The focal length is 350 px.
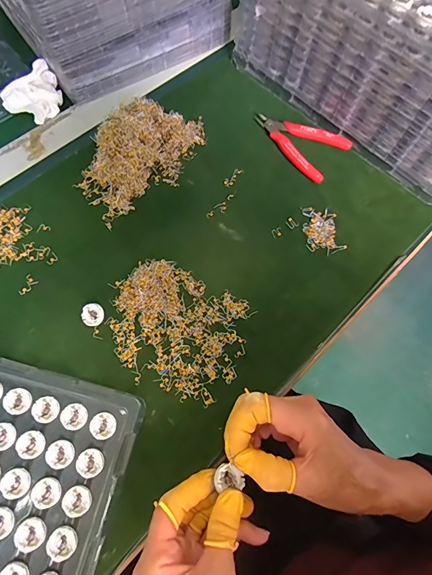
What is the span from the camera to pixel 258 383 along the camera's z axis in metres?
0.350

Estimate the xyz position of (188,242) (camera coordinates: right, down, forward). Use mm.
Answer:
(-32, -51, 402)

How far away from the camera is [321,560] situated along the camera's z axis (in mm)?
364

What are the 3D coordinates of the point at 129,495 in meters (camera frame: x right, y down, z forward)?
(-0.077, 0.186, 0.305)

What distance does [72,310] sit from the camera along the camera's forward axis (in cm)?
36.1

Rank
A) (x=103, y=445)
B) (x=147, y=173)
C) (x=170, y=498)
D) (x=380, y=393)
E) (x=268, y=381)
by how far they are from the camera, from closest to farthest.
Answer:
(x=170, y=498)
(x=103, y=445)
(x=268, y=381)
(x=147, y=173)
(x=380, y=393)

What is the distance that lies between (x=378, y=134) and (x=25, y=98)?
44.5 centimetres

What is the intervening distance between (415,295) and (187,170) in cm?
122.5

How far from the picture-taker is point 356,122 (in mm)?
445

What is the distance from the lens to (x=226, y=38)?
532 mm

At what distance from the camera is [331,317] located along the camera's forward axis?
37.8 cm

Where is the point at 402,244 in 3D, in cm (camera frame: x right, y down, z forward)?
(22.2, -5.0, 42.6)

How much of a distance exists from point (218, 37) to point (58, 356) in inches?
19.63

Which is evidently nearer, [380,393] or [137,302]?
[137,302]

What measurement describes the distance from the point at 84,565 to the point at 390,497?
24.5 centimetres

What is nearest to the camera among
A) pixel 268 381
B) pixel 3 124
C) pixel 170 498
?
pixel 170 498

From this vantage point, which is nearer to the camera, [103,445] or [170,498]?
[170,498]

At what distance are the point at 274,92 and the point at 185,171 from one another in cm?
18.5

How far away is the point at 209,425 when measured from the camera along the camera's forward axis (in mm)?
330

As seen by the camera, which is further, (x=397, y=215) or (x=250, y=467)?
(x=397, y=215)

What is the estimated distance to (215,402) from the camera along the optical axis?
339 millimetres

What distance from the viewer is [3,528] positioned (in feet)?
0.917

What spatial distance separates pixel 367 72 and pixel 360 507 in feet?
1.394
